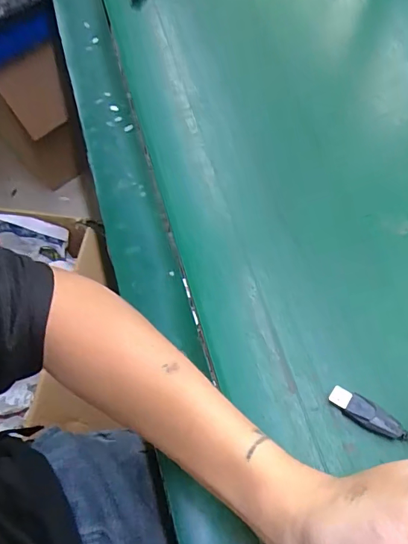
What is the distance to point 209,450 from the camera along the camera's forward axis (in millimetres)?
205

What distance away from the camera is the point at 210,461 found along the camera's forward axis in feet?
0.673

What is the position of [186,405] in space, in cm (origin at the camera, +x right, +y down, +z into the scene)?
(-0.8, 7.1, 22.1)

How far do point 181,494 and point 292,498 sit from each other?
0.120m

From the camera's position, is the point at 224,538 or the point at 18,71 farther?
the point at 18,71

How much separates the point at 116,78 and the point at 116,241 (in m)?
0.195

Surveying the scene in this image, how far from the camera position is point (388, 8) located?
0.648m

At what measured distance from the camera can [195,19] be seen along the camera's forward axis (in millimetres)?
638

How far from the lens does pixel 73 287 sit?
0.297 metres

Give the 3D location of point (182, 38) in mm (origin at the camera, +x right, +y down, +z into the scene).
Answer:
(-23, -295, 632)

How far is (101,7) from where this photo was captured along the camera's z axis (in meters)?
0.535

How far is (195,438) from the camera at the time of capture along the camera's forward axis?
0.212 meters

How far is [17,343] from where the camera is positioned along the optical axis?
0.276 metres

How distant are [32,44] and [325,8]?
62.4 cm

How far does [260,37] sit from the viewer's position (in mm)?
678

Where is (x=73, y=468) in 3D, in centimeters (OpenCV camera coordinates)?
(-12.4, 19.3, 41.1)

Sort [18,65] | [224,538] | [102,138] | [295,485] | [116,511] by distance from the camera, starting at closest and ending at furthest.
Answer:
[295,485] < [224,538] < [116,511] < [102,138] < [18,65]

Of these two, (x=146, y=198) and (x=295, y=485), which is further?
(x=146, y=198)

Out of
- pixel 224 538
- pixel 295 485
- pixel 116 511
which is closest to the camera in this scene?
pixel 295 485

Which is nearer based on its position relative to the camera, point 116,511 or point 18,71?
point 116,511

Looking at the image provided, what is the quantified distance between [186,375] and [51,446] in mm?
270

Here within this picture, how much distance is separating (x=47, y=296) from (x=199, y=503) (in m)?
0.165

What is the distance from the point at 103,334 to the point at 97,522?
0.232 meters
